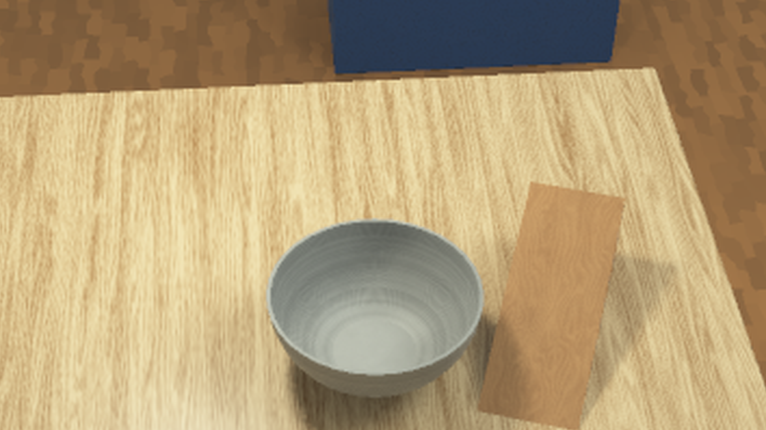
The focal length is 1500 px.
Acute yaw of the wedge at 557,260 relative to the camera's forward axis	14°
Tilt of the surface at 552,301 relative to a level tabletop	18°
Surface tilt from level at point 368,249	68°
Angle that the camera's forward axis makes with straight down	47°
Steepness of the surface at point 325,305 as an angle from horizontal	43°
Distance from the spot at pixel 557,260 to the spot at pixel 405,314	13 cm
